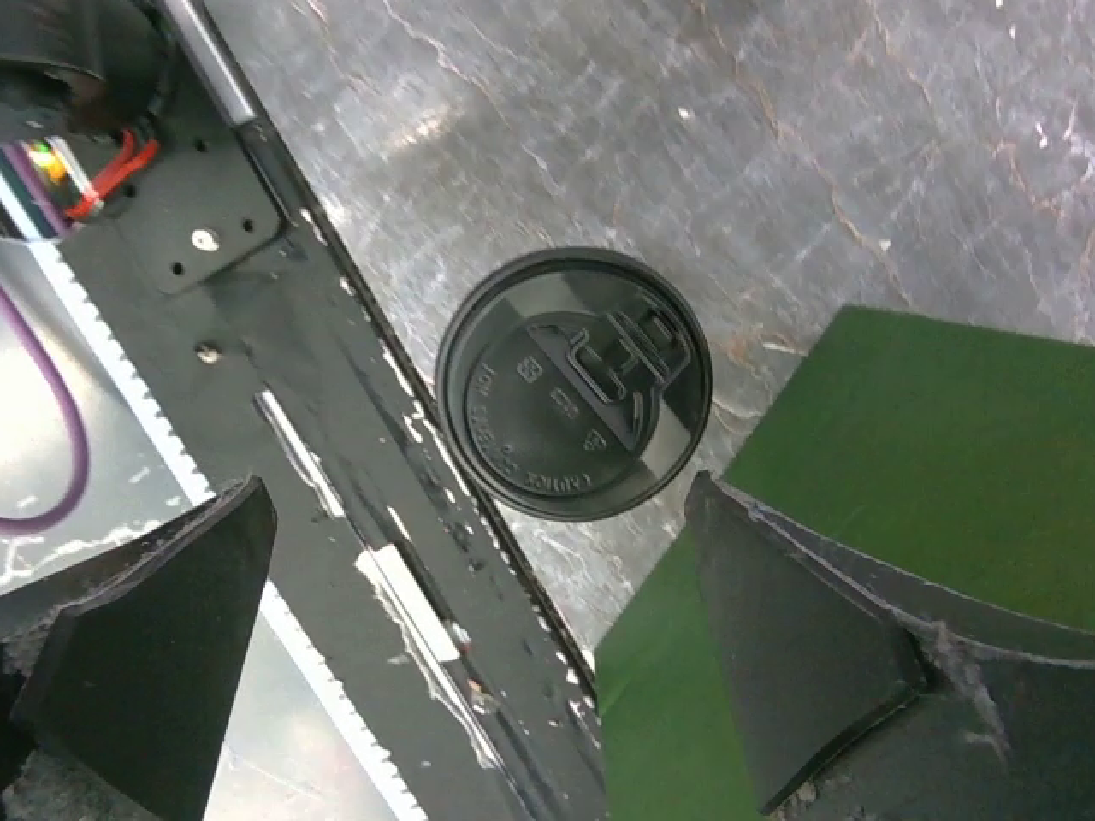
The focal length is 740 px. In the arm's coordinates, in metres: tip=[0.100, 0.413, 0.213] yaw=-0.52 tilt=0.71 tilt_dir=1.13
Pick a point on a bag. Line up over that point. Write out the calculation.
Bag: at (996, 460)
Going straight down, the gripper lands at: (498, 416)
Error right in the image ≈ 0.126 m
Error up in the image ≈ -0.001 m
Image right, in the arm's axes = (cos(yaw), sin(yaw)) = (cos(-0.52), sin(-0.52)) = (0.868, -0.497)
Image up, in the arm's axes = (-sin(yaw), cos(yaw)) = (0.497, 0.868)
Move = error right * image right + error up * image up = 0.126 * (0.868, -0.497) + (-0.001) * (0.497, 0.868) = (0.109, -0.063) m
Target = tip + move = (0.100, 0.413) + (0.109, -0.063) = (0.209, 0.350) m
Length of the move = sqrt(0.109^2 + (-0.063)^2) = 0.126 m
Lined up to begin with (within 0.02 m)? 0.126 >= 0.02, so no
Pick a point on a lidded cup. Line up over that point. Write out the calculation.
Lidded cup: at (575, 382)
Going straight down, the gripper lands at: (498, 416)
Error right in the image ≈ 0.024 m
Error up in the image ≈ 0.011 m
Image right, in the arm's axes = (cos(yaw), sin(yaw)) = (cos(-0.52), sin(-0.52)) = (0.868, -0.497)
Image up, in the arm's axes = (-sin(yaw), cos(yaw)) = (0.497, 0.868)
Move = error right * image right + error up * image up = 0.024 * (0.868, -0.497) + 0.011 * (0.497, 0.868) = (0.026, -0.002) m
Target = tip + move = (0.100, 0.413) + (0.026, -0.002) = (0.126, 0.411) m
Length of the move = sqrt(0.026^2 + (-0.002)^2) = 0.026 m
Lined up to begin with (within 0.02 m)? 0.026 >= 0.02, so no
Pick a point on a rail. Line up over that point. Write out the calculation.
Rail: at (329, 460)
Going straight down, the gripper lands at: (498, 416)
Error right in the image ≈ -0.089 m
Error up in the image ≈ -0.045 m
Image right, in the arm's axes = (cos(yaw), sin(yaw)) = (cos(-0.52), sin(-0.52)) = (0.868, -0.497)
Image up, in the arm's axes = (-sin(yaw), cos(yaw)) = (0.497, 0.868)
Move = error right * image right + error up * image up = -0.089 * (0.868, -0.497) + (-0.045) * (0.497, 0.868) = (-0.100, 0.005) m
Target = tip + move = (0.100, 0.413) + (-0.100, 0.005) = (0.000, 0.418) m
Length of the move = sqrt((-0.100)^2 + 0.005^2) = 0.100 m
Lined up to begin with (within 0.02 m)? 0.100 >= 0.02, so no
